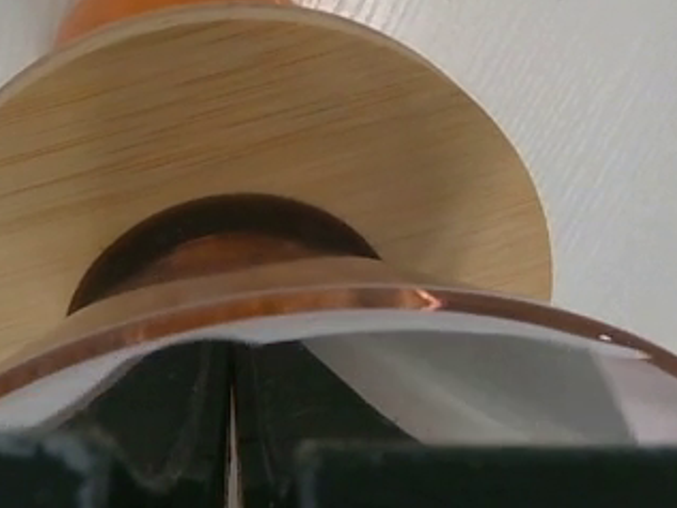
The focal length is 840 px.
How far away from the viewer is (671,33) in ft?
0.98

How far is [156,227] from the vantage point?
14.4cm

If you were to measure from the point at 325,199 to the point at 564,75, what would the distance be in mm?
176

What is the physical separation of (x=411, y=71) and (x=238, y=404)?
6.9 cm

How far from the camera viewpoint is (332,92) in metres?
0.14

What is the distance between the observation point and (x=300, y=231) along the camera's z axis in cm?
14.8

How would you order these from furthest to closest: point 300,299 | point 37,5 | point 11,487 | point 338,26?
point 37,5
point 338,26
point 300,299
point 11,487

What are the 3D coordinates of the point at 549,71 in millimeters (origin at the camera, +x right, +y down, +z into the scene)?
(72, -63, 295)

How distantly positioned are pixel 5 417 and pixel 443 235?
0.286ft

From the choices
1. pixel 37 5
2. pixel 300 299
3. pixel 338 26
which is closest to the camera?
pixel 300 299

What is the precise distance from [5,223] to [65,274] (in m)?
0.01

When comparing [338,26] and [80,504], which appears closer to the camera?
[80,504]

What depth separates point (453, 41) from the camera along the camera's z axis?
281 mm

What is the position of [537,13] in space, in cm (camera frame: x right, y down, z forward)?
(6.6, -8.1, 28.3)

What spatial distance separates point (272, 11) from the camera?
13.2cm

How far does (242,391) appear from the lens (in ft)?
0.31

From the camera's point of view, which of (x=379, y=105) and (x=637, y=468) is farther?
(x=379, y=105)

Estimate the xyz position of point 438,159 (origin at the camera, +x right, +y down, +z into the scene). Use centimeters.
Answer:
(1.7, -1.7, 14.9)

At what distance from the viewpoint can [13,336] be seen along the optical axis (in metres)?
0.15

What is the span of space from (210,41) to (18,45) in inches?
5.79

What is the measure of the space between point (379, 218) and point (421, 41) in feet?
0.47

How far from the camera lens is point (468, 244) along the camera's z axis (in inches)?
6.31

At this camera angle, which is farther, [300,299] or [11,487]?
[300,299]
